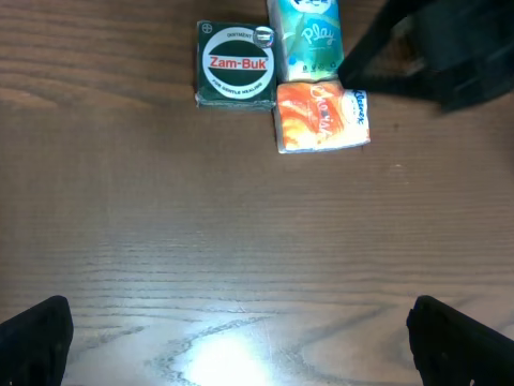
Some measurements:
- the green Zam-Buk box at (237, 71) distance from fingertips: 21.8 centimeters
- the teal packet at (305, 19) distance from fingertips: 24.6 centimeters
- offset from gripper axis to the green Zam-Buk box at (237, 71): left 0.1 centimeters, then up 3.9 centimeters
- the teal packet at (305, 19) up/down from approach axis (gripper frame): up 7.5 centimeters
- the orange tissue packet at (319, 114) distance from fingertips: 21.2 centimeters
